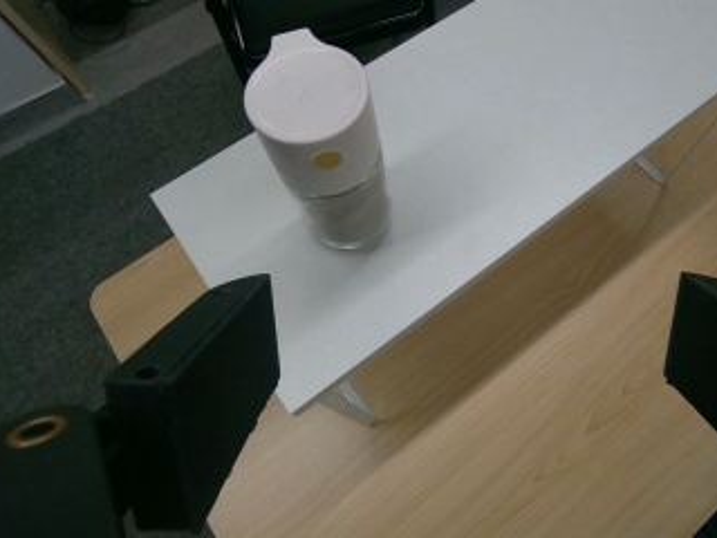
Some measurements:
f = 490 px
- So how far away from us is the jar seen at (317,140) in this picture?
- ~24.3cm
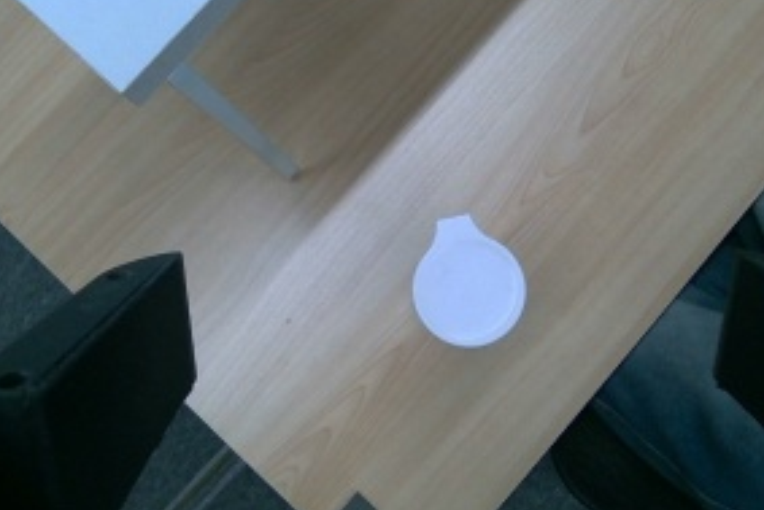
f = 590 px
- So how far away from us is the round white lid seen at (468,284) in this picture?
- ~32.8cm
